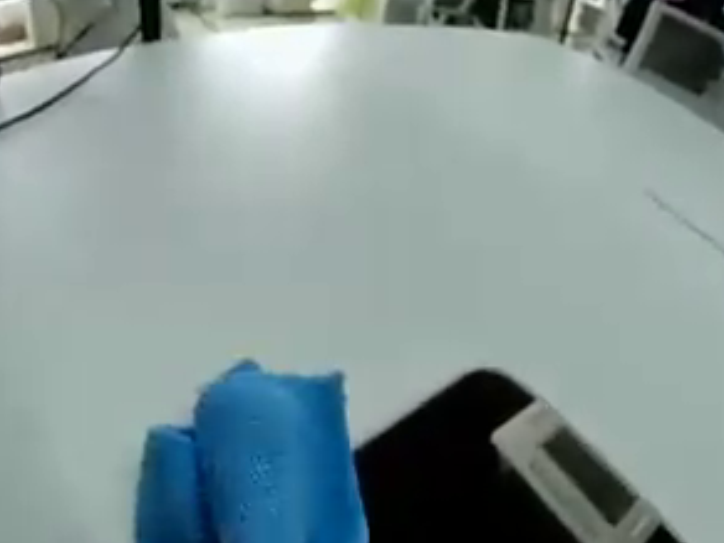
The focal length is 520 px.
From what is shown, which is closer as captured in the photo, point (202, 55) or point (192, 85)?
point (192, 85)

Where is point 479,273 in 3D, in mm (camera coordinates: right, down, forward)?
(57, 0, 251)

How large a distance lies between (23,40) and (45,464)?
394.2 centimetres

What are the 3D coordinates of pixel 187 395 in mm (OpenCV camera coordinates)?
(-58, 41, 165)

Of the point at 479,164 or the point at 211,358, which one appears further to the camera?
the point at 479,164

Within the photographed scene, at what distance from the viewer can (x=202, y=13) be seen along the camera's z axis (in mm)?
4128

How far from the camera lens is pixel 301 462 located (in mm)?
118

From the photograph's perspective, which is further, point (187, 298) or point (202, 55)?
point (202, 55)

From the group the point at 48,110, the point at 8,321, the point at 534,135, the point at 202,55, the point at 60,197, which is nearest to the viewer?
the point at 8,321

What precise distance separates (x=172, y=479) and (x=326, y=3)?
15.734 ft

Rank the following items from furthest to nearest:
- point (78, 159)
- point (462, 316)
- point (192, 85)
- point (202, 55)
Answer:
point (202, 55), point (192, 85), point (78, 159), point (462, 316)

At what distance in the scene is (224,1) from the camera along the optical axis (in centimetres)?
402.1

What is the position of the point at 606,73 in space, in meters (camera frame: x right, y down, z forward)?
(0.458, -0.363, 0.836)

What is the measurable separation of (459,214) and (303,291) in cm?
11.7

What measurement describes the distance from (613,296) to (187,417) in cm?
22.4

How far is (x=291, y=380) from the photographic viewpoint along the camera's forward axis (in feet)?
0.463

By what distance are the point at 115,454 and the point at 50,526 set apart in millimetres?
31

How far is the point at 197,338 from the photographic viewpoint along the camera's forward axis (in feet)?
0.609

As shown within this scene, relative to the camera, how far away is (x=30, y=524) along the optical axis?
0.115 m

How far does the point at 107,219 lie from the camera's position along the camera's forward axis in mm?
236

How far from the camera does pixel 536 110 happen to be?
0.504 m

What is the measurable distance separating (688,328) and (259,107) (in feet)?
1.056

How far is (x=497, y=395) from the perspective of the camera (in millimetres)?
185
